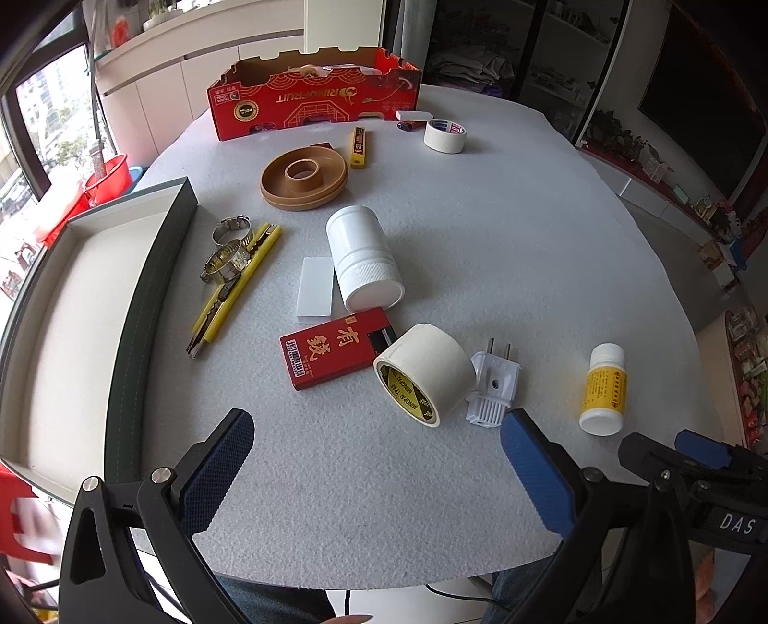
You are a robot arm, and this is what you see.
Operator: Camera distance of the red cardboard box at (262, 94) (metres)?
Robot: 0.273 metres or so.
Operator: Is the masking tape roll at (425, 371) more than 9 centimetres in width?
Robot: No.
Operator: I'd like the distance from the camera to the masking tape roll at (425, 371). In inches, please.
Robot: I'd estimate 5.2 inches.
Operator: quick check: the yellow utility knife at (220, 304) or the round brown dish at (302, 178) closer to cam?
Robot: I'd say the yellow utility knife.
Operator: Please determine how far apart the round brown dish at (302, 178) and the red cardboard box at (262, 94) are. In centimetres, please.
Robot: About 19.3 centimetres.
